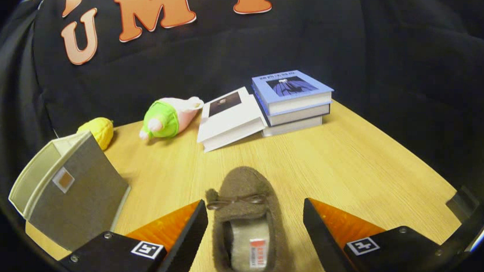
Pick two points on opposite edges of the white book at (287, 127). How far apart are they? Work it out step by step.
Physical size ≈ 15.7 cm
Opposite edges: (262, 133), (322, 120)
Apparent size = √((322 - 262)² + (133 - 120)²) = 61 px
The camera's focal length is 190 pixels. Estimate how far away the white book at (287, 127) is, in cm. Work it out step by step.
Distance = focal length · physical size / apparent size = 190 · 15.7 / 61 = 48.9 cm
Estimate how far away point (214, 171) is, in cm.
37.1
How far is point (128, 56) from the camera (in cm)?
65.4
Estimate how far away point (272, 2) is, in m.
0.646
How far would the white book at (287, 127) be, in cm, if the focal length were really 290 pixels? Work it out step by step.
Distance = focal length · physical size / apparent size = 290 · 15.7 / 61 = 74.6 cm
